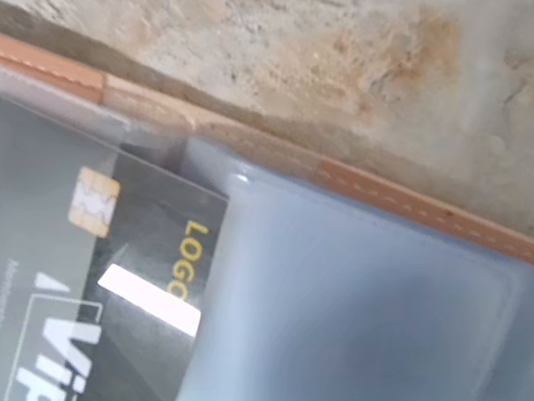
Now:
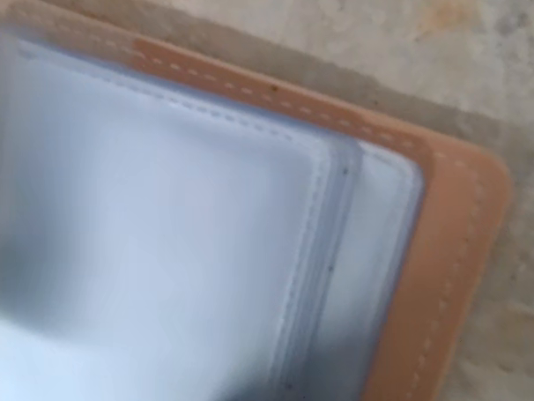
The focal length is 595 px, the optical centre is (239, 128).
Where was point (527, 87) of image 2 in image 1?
out of view
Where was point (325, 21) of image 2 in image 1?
[492, 158]
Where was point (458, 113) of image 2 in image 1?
out of view
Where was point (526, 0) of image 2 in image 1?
out of view
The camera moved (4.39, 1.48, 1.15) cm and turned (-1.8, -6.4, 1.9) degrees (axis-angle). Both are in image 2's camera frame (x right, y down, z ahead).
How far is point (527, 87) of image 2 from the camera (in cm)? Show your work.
Match in image 1: out of view, so can't triangulate
Depth by eye ≈ 8.2 cm
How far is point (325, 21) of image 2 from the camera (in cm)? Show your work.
Match in image 1: (492, 158)
Lens distortion: small, but non-square pixels can throw off triangulation
Depth by eye ≈ 8.9 cm
